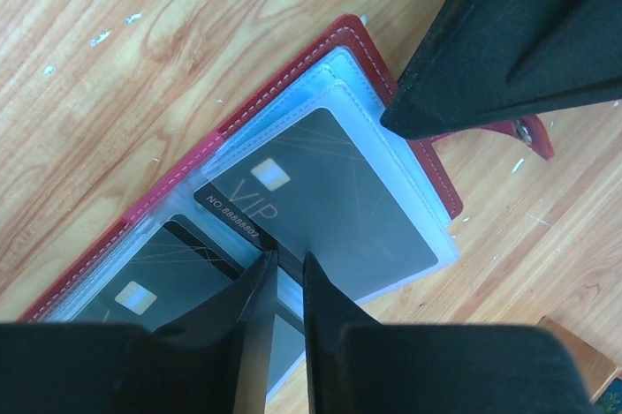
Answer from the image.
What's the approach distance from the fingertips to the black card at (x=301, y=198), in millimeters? Around 8 mm
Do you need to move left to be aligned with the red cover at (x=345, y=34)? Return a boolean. False
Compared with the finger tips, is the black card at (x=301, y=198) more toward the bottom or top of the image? Top
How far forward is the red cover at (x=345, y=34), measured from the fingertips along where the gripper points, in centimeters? Around 4.4 cm
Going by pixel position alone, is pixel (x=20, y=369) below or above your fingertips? Below
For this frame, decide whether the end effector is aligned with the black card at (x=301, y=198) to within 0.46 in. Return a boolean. False
